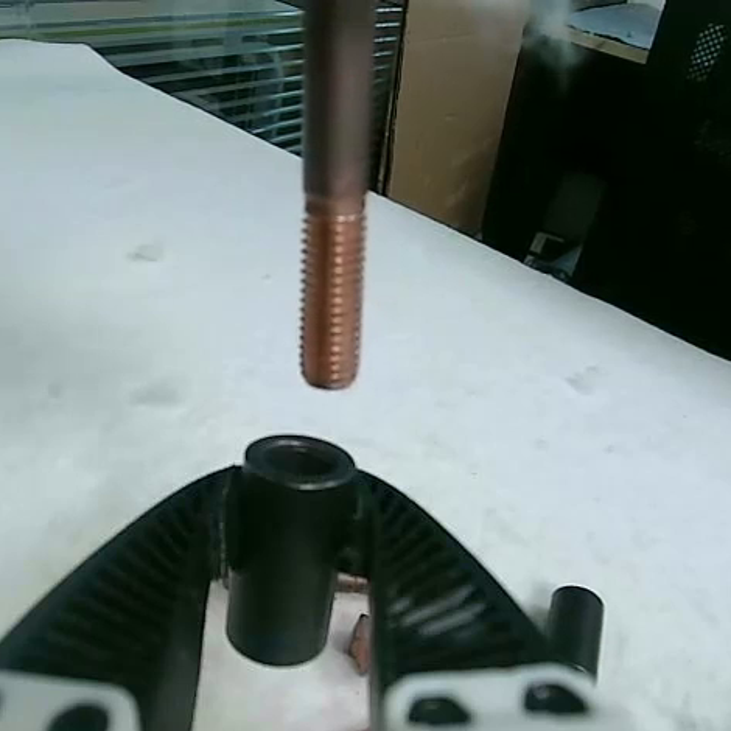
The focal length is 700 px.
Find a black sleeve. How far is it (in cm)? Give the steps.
Pixel: (290, 548)
Opposite edges: (251, 659), (313, 439)
Size in the image = sqrt((313 - 251)^2 + (659 - 439)^2) = 229 px
Physical size: about 4.3 cm
Distance = focal length * physical size / size in the image = 700 * 4.3 / 229 = 13.1 cm
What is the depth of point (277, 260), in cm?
39.7
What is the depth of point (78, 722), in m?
0.072
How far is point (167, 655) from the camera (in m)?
0.087
